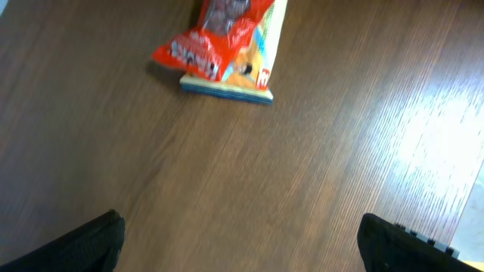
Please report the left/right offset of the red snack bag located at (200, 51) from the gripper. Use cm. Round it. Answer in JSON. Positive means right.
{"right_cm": -5}
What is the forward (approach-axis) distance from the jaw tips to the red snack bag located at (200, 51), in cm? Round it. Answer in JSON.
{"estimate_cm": 26}
